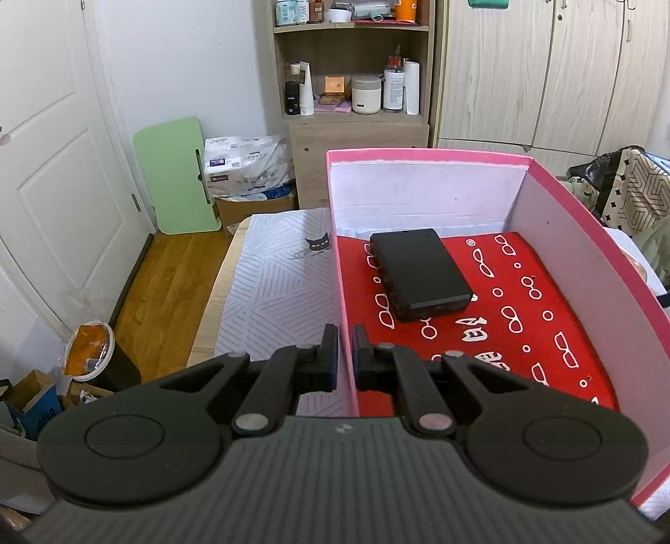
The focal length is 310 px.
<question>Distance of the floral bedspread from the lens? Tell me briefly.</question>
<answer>I don't see any floral bedspread in this image.</answer>
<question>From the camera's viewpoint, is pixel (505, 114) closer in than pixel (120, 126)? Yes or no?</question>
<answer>yes</answer>
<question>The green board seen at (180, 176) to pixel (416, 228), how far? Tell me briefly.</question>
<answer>I get 52.2 inches.</answer>
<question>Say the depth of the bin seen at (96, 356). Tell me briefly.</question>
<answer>It's 27.7 inches away.</answer>
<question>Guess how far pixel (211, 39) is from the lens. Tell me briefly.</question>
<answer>36.9 inches, roughly.</answer>
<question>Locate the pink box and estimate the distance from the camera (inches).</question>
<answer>(557, 234), 9.3 inches</answer>
